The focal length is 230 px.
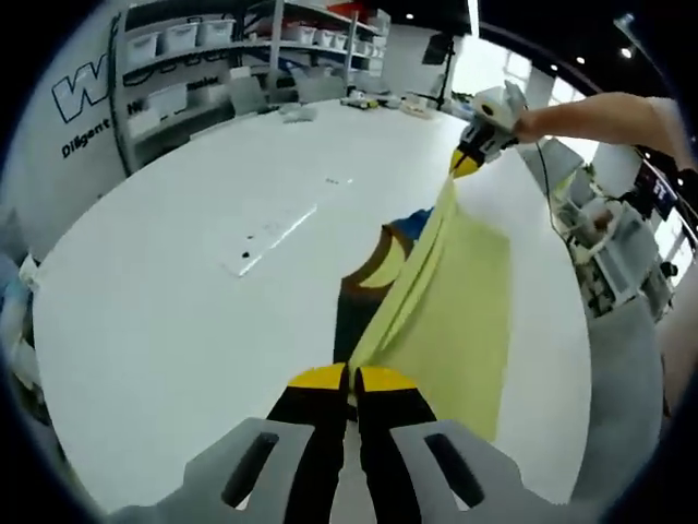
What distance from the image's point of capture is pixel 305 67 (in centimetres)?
242.5

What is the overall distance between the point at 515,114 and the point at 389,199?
27.4cm

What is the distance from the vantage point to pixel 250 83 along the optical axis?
143.5cm

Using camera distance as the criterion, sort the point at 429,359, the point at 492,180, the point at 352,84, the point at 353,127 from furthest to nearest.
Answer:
the point at 352,84
the point at 353,127
the point at 492,180
the point at 429,359

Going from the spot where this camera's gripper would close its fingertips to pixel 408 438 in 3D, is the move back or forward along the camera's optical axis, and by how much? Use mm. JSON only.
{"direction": "back", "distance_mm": 71}

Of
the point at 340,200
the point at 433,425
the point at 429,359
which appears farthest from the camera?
the point at 340,200

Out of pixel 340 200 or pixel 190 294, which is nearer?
pixel 190 294

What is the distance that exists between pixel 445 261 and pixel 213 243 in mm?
322

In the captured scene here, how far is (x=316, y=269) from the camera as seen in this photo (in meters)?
0.278

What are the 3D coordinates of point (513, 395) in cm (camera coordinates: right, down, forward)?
(18.5, 15.6, 18.7)

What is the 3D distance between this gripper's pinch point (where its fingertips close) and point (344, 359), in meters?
0.093

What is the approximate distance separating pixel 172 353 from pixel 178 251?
0.155 meters

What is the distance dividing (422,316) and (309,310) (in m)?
0.119

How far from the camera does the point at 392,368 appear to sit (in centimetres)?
18.5

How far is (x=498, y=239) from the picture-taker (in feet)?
1.217

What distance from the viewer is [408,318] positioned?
0.222 metres

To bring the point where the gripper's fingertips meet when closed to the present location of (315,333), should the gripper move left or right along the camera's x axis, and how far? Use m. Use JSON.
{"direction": "left", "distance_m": 0.035}

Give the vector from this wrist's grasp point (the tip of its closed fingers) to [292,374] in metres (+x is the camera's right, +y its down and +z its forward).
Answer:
(-0.053, 0.054, 0.066)

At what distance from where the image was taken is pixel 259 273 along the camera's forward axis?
26.2cm

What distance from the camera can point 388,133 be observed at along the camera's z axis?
0.715 metres

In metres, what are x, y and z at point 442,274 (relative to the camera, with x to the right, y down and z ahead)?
(0.111, 0.017, 0.274)

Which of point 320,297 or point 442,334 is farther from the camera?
point 320,297

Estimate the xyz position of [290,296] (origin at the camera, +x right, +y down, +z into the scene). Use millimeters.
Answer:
(-70, 39, 248)

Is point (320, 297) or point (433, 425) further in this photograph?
point (320, 297)

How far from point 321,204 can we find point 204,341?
0.877 feet

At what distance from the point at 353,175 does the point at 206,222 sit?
0.297m

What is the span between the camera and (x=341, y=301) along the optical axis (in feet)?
0.813
